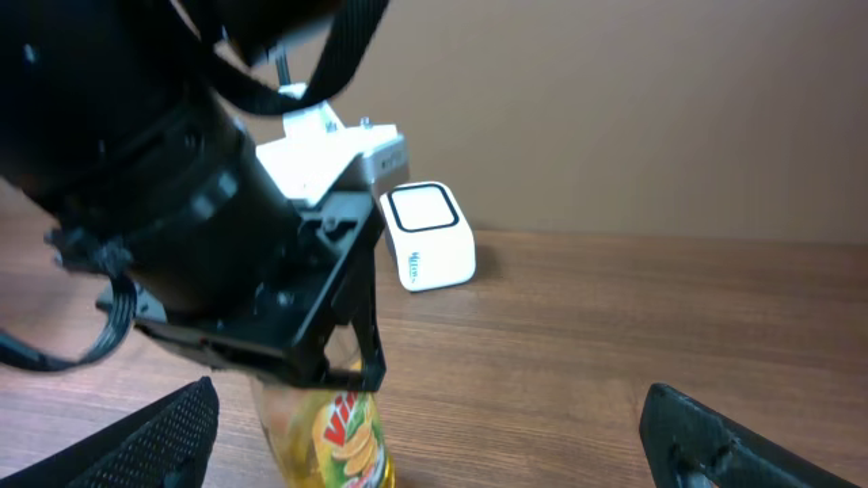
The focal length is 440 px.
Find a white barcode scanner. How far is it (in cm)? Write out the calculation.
Location: (429, 237)
Opposite edges: (391, 247), (467, 222)
Span in pixels = √((467 - 391)² + (247 - 222)²) = 80 px
Physical span ≈ 9.2 cm
Depth = focal length × physical span / span in pixels = 440 × 9.2 / 80 = 50.6 cm
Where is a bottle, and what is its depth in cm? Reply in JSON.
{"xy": [320, 422], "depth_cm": 19.4}
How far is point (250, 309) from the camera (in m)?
0.137
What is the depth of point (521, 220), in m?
0.617
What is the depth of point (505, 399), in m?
0.345
